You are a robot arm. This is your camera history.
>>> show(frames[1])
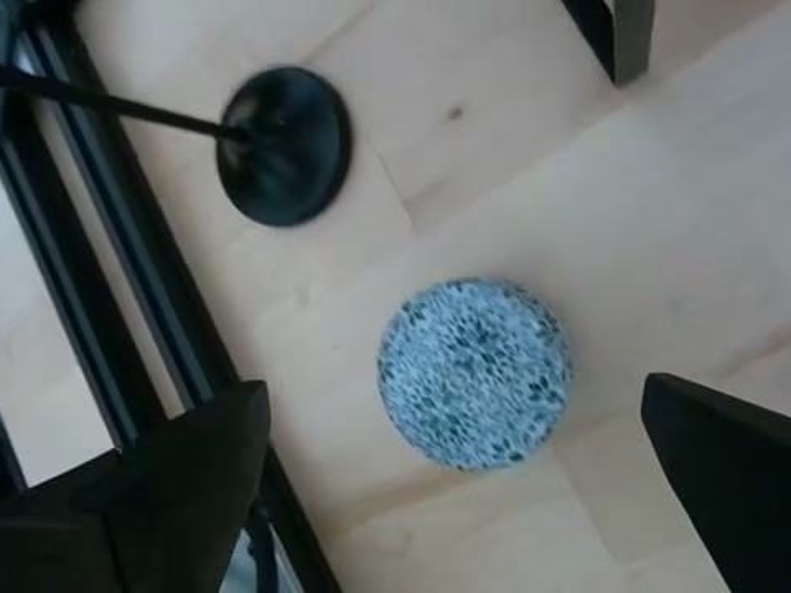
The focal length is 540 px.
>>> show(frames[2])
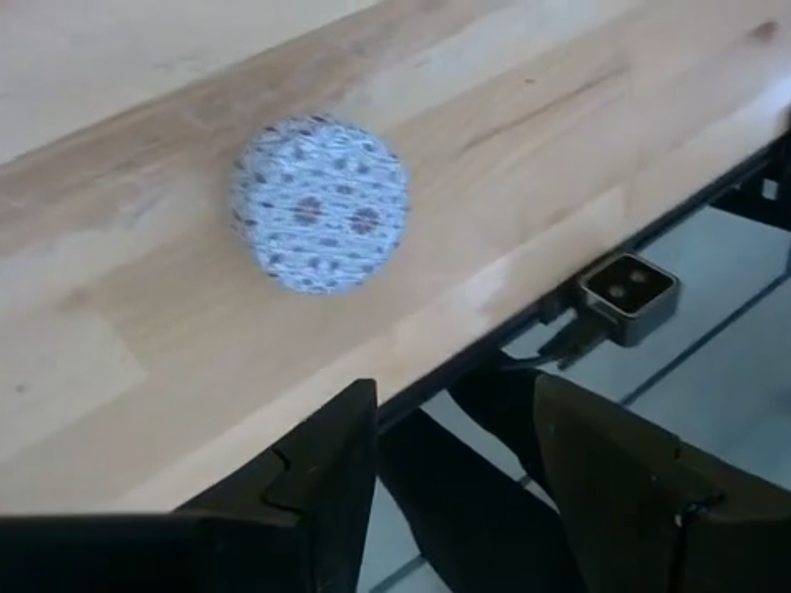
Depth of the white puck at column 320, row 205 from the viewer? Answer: 17.6 centimetres
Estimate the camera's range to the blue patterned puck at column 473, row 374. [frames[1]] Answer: 18.1 centimetres
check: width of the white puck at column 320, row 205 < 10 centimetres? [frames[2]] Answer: yes
